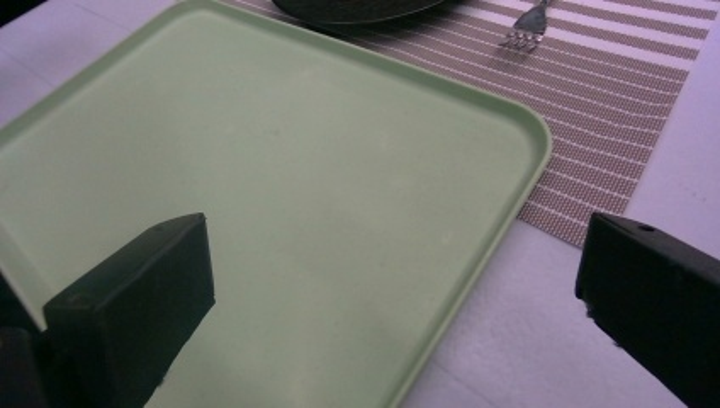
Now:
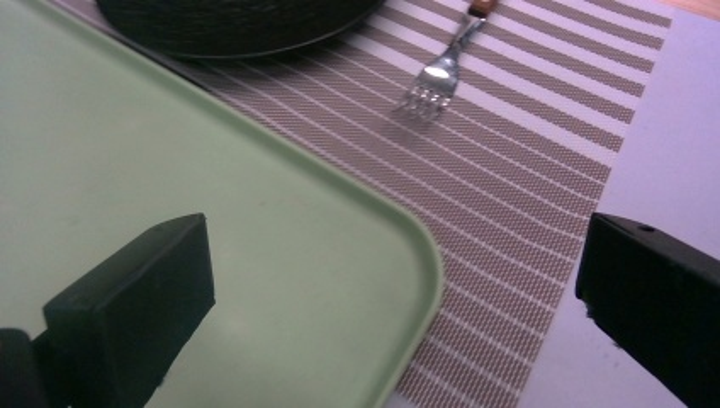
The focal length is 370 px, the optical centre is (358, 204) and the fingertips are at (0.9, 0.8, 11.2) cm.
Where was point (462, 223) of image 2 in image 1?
[560, 117]
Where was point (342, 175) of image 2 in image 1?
[464, 88]
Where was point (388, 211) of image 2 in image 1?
[503, 106]
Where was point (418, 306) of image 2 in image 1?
[529, 168]
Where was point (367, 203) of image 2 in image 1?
[486, 104]
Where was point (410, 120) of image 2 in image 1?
[510, 56]
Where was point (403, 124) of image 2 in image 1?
[504, 59]
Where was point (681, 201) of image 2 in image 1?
out of view
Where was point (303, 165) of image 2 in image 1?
[433, 86]
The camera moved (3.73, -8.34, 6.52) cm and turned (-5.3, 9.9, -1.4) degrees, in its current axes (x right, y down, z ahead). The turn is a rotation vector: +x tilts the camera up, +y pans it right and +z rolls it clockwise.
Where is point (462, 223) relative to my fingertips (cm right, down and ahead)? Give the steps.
Match in image 1: (560, 117)
Lens distortion: small
Without the rotation = (560, 117) rotated by (5.3, -9.9, 1.4) degrees = (490, 92)
Disparity in y = 92 - 223 = -131 px
Pixels from centre = 92 - 204 = -112 px
Depth = (focal length × move down - pixels from centre × move ahead) / disparity = (370 × (-8.34) - (-112) × 6.52) / (-131) = (-3085.8 - (-730.24)) / (-131) = -2355.56 / (-131) = 18.0 cm
Right of the camera = (x - centre x) × depth / focal length = (462 - 358) × 18.0 / 370 = 5.1 cm
Down from the camera = (y - centre y) × depth / focal length = (223 - 204) × 18.0 / 370 = 0.9 cm
Offset = (right, down, depth) - fingertips = (5.1, 0.9, 18.0) - (0.9, 0.8, 11.2) = (4.2, 0.1, 6.8) cm
Between the fingers? no
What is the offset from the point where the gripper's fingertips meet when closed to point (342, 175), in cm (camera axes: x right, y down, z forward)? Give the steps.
Match in image 1: (464, 88)
Lens distortion: small
Without the rotation = (464, 88) rotated by (5.3, -9.9, 1.4) degrees = (403, 56)
Disparity in y = 56 - 175 = -119 px
Pixels from centre = 56 - 204 = -148 px
Depth = (focal length × move down - pixels from centre × move ahead) / disparity = (370 × (-8.34) - (-148) × 6.52) / (-119) = (-3085.8 - (-964.96)) / (-119) = -2120.84 / (-119) = 17.8 cm
Right of the camera = (x - centre x) × depth / focal length = (342 - 358) × 17.8 / 370 = -0.8 cm
Down from the camera = (y - centre y) × depth / focal length = (175 - 204) × 17.8 / 370 = -1.4 cm
Offset = (right, down, depth) - fingertips = (-0.8, -1.4, 17.8) - (0.9, 0.8, 11.2) = (-1.7, -2.2, 6.6) cm
Between the fingers? no
